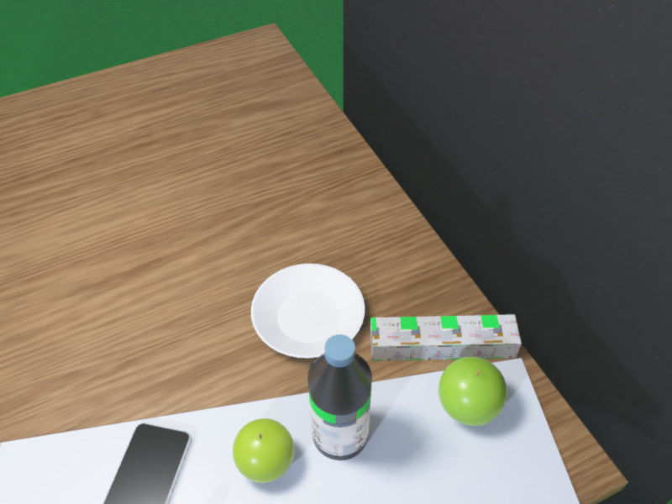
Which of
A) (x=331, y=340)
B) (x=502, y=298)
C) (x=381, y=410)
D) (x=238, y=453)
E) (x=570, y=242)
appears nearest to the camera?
(x=331, y=340)

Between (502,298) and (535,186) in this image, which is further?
(502,298)

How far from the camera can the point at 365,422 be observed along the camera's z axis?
0.757 meters

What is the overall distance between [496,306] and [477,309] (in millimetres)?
368

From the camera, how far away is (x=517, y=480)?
30.90 inches

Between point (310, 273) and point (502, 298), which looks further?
point (502, 298)

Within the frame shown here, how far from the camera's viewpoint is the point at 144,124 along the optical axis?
3.914ft

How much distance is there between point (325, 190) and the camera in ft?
3.569

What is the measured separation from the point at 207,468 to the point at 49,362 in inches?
10.56

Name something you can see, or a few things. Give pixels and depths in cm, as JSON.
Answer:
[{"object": "plate", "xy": [307, 309], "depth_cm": 93.7}, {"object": "box", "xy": [444, 338], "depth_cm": 86.7}]

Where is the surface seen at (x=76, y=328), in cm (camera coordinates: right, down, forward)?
(-35.3, 10.4, 92.6)

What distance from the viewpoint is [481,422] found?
31.25 inches

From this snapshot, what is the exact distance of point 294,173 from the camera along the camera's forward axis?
3.651 ft

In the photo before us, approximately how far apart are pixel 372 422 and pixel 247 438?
0.163m

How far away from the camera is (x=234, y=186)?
109.4cm

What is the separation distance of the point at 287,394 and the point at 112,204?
1.448 feet

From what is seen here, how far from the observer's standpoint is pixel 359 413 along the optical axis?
0.721 metres

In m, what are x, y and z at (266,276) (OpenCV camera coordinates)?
(-0.100, 0.036, 0.979)
